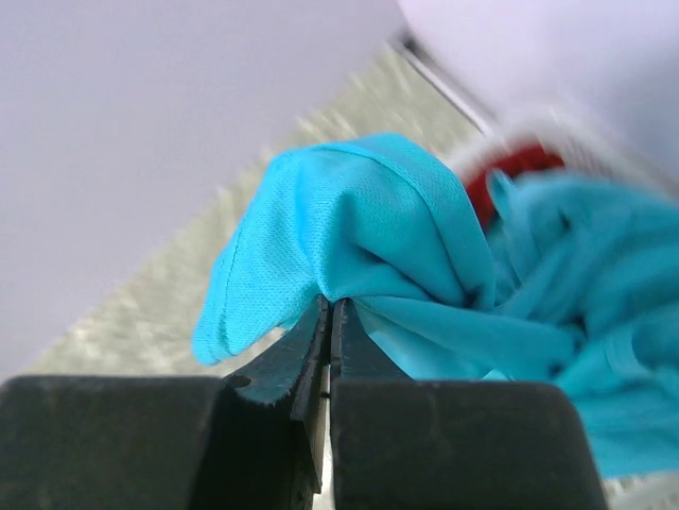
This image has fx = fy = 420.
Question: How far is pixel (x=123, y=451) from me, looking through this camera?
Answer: around 1.2 inches

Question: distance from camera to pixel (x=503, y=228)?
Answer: around 13.7 inches

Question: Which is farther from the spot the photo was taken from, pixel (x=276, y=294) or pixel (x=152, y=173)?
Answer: pixel (x=152, y=173)

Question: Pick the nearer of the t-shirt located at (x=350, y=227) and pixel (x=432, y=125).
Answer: the t-shirt located at (x=350, y=227)

